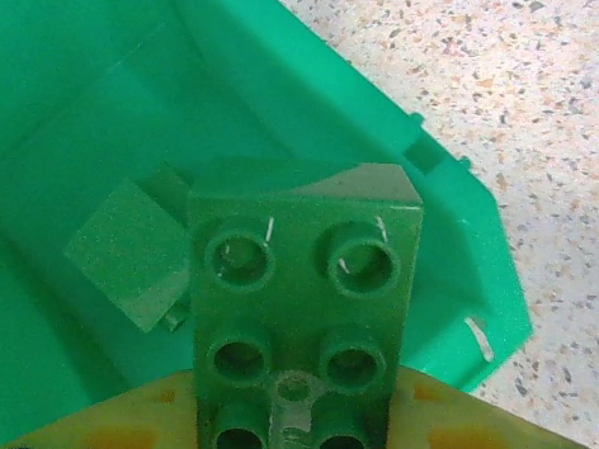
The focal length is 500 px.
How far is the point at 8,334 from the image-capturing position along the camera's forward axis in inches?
5.29

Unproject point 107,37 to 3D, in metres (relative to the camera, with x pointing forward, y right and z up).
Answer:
(0.176, -0.070, 0.068)

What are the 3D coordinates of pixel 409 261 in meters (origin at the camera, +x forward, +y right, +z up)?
(0.069, 0.015, -0.005)

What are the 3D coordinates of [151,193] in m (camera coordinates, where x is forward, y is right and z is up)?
(0.171, -0.052, 0.011)

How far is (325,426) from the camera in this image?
76mm

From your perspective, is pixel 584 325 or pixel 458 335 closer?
pixel 458 335

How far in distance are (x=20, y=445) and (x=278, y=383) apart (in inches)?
1.42

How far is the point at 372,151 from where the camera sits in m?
0.11

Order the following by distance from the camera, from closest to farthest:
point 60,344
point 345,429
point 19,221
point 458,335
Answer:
point 345,429 < point 458,335 < point 60,344 < point 19,221

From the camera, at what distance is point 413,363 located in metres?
0.13

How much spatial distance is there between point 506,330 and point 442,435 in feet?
0.25

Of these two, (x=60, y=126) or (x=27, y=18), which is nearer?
(x=27, y=18)

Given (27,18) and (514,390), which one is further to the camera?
(514,390)

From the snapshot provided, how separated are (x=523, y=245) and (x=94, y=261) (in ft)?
0.48

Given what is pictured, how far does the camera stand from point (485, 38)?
0.620 ft

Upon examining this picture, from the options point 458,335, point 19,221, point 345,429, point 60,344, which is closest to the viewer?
point 345,429

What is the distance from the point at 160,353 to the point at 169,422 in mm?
110

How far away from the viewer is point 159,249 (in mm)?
149

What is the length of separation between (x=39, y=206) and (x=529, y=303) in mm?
182

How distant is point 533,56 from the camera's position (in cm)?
18.7

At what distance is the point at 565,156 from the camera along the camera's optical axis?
181mm

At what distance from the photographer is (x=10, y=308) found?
0.14 m

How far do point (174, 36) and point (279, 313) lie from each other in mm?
152
